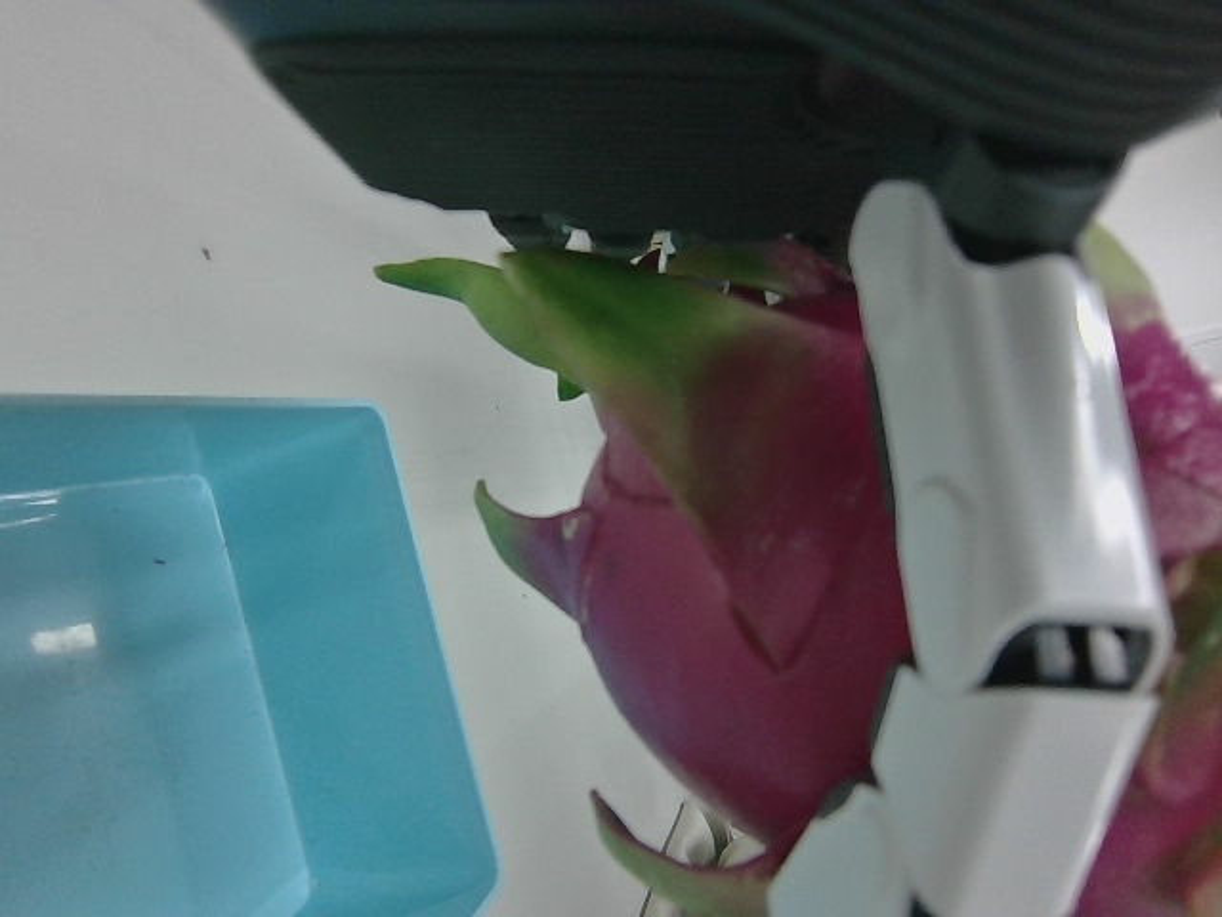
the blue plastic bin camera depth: 16.9 inches.
